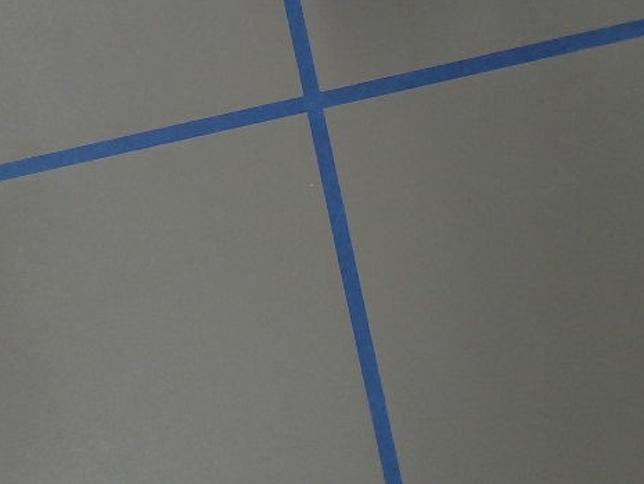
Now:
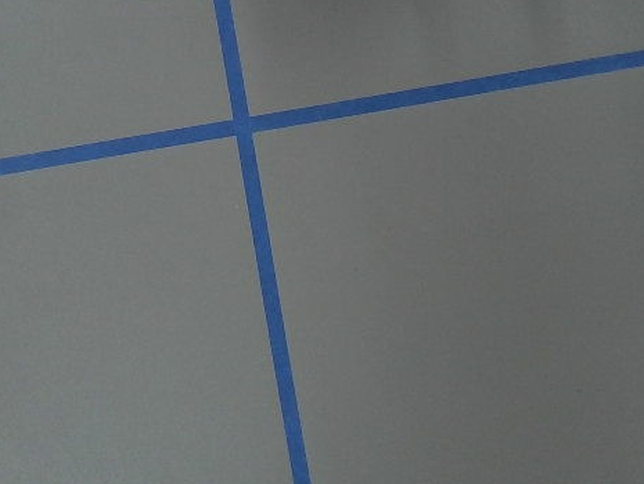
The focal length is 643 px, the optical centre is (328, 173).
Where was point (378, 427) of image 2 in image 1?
[468, 406]
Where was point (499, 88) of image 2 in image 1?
[581, 47]
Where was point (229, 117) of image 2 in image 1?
[299, 93]
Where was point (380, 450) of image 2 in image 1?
[470, 429]
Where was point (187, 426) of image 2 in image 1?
[272, 408]
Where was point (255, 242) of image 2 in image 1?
[332, 220]
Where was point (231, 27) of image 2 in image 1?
[297, 1]
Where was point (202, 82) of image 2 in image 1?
[271, 60]
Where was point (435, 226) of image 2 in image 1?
[519, 197]
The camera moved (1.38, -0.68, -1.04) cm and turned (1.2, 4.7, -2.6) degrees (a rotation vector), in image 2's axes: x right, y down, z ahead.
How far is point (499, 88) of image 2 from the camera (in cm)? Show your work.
In image 1: (581, 47)
Lens distortion: small
With the camera's turn undone = (581, 47) rotated by (-1.2, -4.7, 2.6) degrees = (526, 74)
Parallax in x = 526 - 499 = 27 px
Pixels from centre = 526 - 328 = 198 px
Depth = (focal length * move right - pixels from centre * move ahead) / parallax = (643 * 1.38 - 198 * (-1.04)) / 27 = (887.34 - (-205.92)) / 27 = 1093.26 / 27 = 40.5 cm
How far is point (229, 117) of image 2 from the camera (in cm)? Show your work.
In image 1: (299, 93)
Lens distortion: small
With the camera's turn undone = (299, 93) rotated by (-1.2, -4.7, 2.6) degrees = (249, 104)
Parallax in x = 249 - 229 = 20 px
Pixels from centre = 249 - 328 = -79 px
Depth = (focal length * move right - pixels from centre * move ahead) / parallax = (643 * 1.38 - (-79) * (-1.04)) / 20 = (887.34 - 82.16) / 20 = 805.18 / 20 = 40.3 cm
